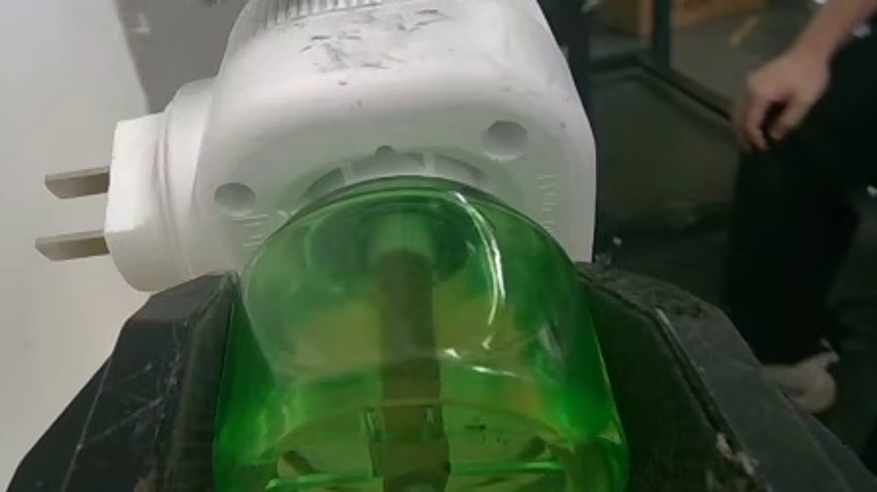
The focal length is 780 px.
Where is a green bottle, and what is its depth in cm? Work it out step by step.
Position in the image: (419, 431)
Edges: (223, 381), (606, 381)
Span in pixels = 606 - 223 = 383 px
True span ~ 3.9 cm
Depth = focal length * true span / span in pixels = 780 * 3.9 / 383 = 7.9 cm
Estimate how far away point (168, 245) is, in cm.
11.1
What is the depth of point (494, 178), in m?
0.097
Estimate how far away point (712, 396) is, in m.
0.065
